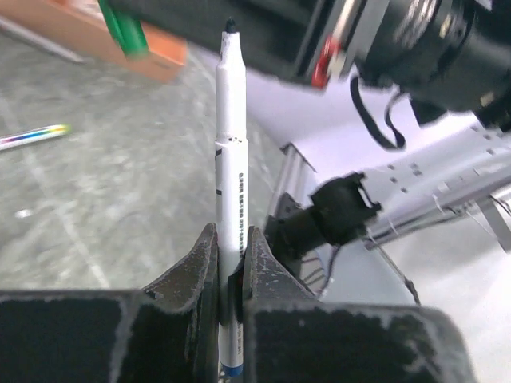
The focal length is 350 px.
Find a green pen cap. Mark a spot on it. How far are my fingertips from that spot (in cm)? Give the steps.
Where the fingertips would meet: pixel (238, 234), depth ≈ 14.9 cm
Green pen cap: pixel (124, 28), depth ≈ 13.6 cm
Ahead = object depth - fingertip depth = 13.6 - 14.9 = -1.3 cm
Right of the fingertips ≈ -4.5 cm
Down from the fingertips ≈ -8.3 cm
Total distance = √(ahead² + right² + down²) = √((-1.3)² + (-4.5)² + (-8.3)²) = 9.5 cm
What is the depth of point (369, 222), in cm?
45.8
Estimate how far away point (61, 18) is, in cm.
36.2
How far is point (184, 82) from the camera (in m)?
0.555
